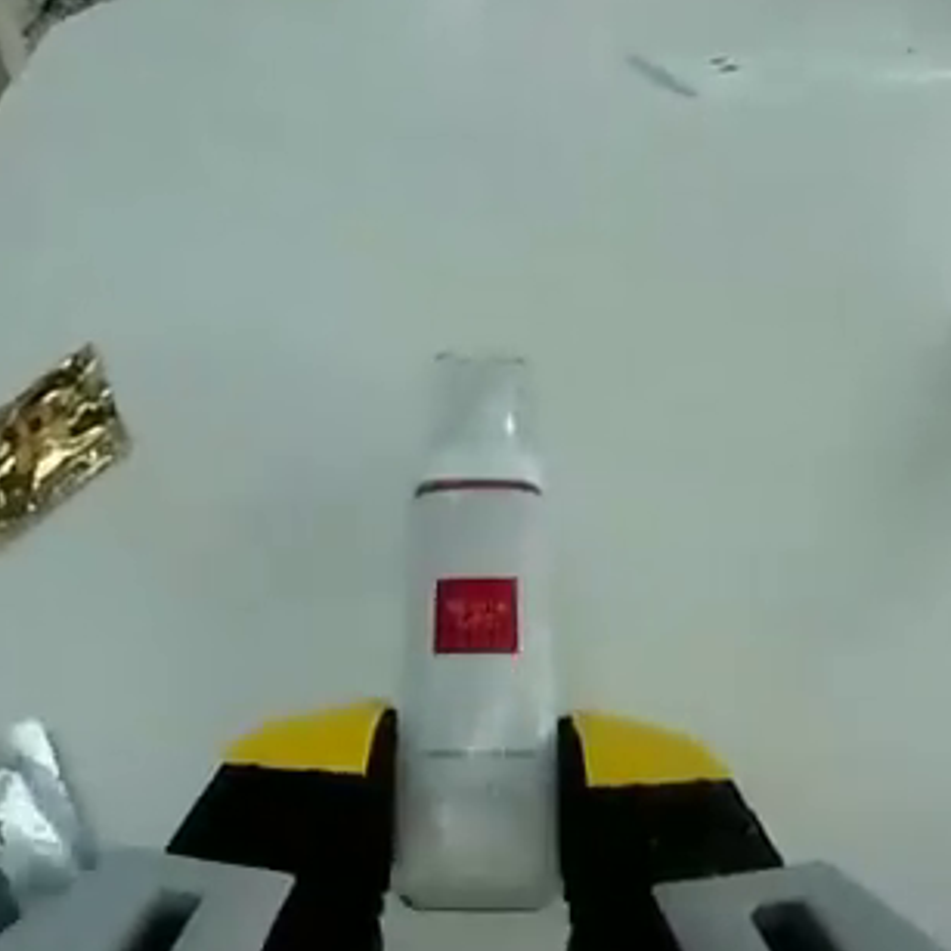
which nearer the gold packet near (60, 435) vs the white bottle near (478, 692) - The white bottle.
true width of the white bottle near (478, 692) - 24 mm.
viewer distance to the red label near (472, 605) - 112 mm.
